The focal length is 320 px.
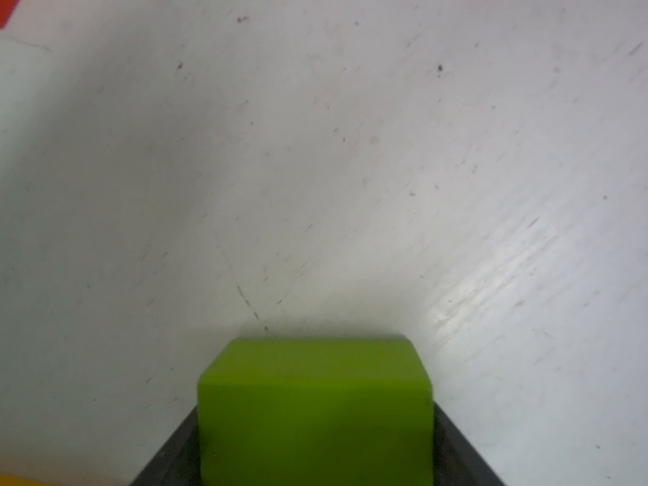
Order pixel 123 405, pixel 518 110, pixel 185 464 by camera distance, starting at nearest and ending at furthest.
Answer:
pixel 185 464 → pixel 518 110 → pixel 123 405

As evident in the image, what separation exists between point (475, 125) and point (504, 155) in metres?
0.012

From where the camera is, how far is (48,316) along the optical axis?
115 millimetres

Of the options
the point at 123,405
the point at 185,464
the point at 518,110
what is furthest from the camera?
the point at 123,405

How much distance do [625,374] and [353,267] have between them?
91 millimetres

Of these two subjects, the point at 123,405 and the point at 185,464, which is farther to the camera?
the point at 123,405

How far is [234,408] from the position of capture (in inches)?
3.14

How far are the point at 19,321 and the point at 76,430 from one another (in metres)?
0.044

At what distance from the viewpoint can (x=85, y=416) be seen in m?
0.118

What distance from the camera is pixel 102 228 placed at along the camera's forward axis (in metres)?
0.110

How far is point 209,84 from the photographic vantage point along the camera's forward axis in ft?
0.337

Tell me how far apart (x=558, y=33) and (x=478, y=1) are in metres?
0.025

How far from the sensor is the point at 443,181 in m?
0.100

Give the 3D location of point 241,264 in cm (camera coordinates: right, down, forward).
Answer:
(-2.8, 0.7, 10.8)

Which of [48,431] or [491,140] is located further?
[48,431]

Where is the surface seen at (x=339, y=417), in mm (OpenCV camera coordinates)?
(4, 40, 78)

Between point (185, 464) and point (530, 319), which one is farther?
point (530, 319)

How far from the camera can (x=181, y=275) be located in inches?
4.32

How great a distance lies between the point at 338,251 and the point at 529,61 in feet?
0.257

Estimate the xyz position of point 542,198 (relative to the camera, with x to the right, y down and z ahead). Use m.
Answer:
(0.067, -0.013, 0.098)

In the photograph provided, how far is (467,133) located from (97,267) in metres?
0.132

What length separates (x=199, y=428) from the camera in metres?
0.082

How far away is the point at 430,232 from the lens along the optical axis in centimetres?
10.2
